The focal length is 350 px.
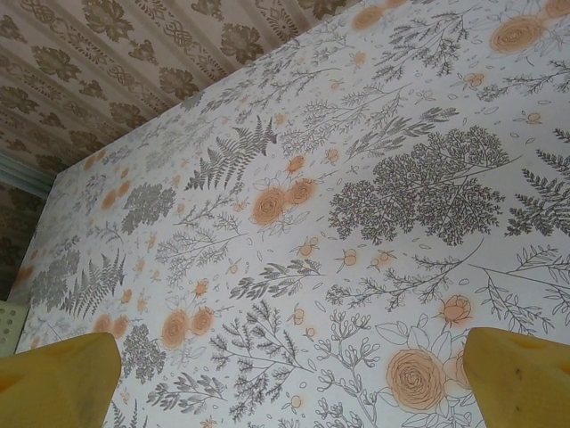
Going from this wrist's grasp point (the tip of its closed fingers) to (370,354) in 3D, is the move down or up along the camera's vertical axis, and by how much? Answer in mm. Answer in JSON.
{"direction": "down", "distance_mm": 71}

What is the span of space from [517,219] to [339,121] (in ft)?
0.660

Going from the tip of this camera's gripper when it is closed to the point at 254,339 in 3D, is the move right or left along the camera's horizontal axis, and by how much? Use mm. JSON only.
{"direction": "left", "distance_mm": 32}

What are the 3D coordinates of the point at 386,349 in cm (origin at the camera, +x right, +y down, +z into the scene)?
(7.3, 10.1, 25.7)

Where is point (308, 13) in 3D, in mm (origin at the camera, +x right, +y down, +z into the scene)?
(30, -286, 494)

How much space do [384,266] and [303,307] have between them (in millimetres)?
81

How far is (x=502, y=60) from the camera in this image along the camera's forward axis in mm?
303

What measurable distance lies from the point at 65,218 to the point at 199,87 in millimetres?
374

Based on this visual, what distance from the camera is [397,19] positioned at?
15.66 inches

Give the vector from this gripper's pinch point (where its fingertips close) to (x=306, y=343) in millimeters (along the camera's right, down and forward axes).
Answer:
(15, 74, 200)

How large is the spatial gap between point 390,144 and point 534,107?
115mm

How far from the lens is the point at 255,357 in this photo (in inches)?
12.42

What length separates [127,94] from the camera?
0.624 metres

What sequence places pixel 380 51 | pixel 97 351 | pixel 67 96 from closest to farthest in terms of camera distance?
pixel 97 351 < pixel 380 51 < pixel 67 96

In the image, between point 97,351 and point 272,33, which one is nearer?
point 97,351

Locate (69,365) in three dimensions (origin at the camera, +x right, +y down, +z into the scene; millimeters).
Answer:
(-47, 33, 74)

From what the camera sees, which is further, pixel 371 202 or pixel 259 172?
pixel 259 172

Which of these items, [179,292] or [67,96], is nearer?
[179,292]

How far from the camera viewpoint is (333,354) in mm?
277

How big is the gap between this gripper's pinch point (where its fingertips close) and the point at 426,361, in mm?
187

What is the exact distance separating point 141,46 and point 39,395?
23.14 inches

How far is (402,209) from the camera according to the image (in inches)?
11.69

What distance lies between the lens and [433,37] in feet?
1.172

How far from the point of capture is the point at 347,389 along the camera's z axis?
0.260 metres

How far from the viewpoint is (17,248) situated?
2.554 ft

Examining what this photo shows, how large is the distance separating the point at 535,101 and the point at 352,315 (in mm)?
224

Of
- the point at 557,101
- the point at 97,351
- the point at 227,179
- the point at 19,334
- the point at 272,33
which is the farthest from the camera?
the point at 19,334
